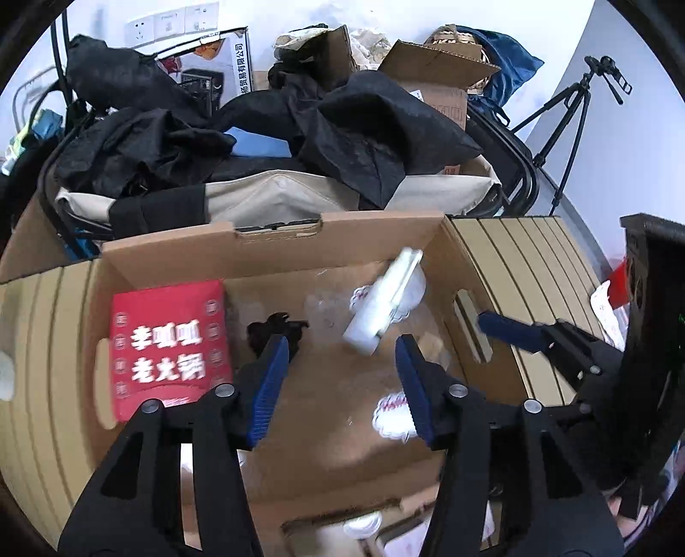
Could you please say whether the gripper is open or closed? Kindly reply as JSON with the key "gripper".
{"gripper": "open"}
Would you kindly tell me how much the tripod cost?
I can't tell from the photo.
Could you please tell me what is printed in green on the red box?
The printing on the red box is actually white, not green.
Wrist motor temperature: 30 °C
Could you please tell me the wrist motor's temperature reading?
The wrist motor's temperature reading is 30 °C.
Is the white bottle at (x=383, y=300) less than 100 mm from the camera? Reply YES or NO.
NO.
